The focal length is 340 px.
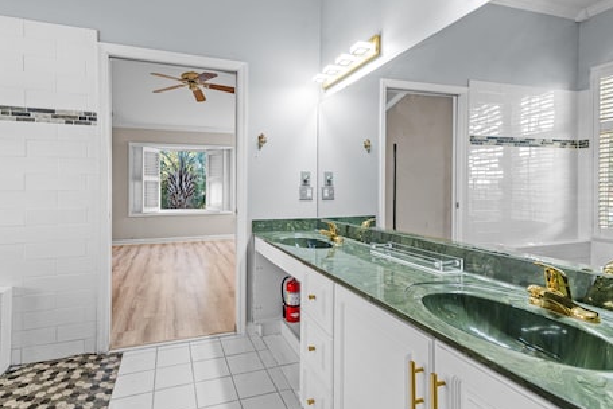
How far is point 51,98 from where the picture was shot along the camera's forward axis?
2043 mm

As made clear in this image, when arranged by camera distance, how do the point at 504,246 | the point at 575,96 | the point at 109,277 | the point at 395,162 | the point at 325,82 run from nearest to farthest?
the point at 575,96
the point at 504,246
the point at 395,162
the point at 109,277
the point at 325,82

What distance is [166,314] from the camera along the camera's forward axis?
9.49 ft

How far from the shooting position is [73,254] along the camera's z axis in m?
2.12

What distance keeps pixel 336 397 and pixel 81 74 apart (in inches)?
93.5

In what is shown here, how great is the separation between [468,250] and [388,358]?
2.18 feet

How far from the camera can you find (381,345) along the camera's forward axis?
106 cm

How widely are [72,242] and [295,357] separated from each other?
165 cm

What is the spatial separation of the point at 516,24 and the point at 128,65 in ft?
13.6

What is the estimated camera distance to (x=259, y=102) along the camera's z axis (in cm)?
260

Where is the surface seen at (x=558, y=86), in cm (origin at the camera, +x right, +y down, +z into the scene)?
(73, -34, 109)

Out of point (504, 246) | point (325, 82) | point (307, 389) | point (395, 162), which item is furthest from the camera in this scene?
point (325, 82)

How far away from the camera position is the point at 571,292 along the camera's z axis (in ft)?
3.72

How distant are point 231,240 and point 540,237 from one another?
6.29 metres

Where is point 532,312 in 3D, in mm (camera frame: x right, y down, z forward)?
(623, 304, 1025)

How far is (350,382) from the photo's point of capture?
123cm

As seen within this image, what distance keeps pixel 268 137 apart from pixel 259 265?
99 centimetres

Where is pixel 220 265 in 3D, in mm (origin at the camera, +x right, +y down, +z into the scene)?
(-1261, 881, 4809)

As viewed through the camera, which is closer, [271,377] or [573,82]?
[573,82]

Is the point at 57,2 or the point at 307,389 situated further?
the point at 57,2

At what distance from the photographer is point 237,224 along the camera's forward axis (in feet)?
8.52

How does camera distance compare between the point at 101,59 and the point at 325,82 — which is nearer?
the point at 101,59

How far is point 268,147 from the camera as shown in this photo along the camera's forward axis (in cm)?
264
